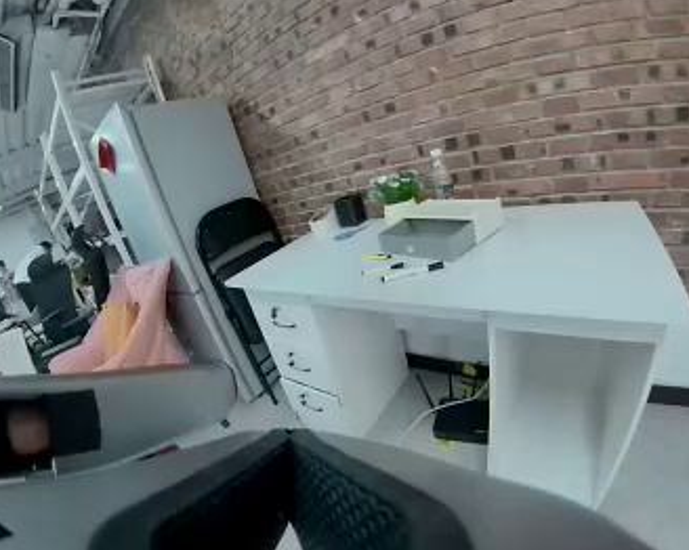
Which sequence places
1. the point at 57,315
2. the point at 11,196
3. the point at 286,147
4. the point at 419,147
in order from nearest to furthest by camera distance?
the point at 419,147 → the point at 286,147 → the point at 57,315 → the point at 11,196

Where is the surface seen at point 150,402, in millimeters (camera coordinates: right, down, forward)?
(-65, 44, 91)

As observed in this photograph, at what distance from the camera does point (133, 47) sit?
1.646 metres

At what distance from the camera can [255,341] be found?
1379 mm

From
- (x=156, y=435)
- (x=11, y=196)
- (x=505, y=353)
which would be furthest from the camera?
(x=11, y=196)

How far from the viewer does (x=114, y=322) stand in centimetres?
122.2

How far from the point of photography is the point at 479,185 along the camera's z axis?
1.042 m

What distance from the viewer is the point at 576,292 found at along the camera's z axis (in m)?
0.485

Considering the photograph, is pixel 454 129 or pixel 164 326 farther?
pixel 164 326

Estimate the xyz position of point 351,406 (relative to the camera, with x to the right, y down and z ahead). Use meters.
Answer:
(0.035, 0.486, 1.130)

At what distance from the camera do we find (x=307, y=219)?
1.541 meters

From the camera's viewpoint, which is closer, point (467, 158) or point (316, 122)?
point (467, 158)

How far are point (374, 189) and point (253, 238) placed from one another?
2.114 feet

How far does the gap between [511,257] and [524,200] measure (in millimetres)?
434

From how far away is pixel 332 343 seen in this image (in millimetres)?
1029

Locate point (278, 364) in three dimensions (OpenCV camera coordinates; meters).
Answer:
(-0.255, 0.353, 1.201)

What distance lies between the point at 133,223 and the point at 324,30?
3.924 feet

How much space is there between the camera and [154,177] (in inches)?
43.54

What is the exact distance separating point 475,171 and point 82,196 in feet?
8.082

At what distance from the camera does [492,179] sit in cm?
101.0

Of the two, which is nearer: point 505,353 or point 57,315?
point 505,353

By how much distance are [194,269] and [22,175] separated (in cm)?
435.8

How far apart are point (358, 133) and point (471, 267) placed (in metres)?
0.774
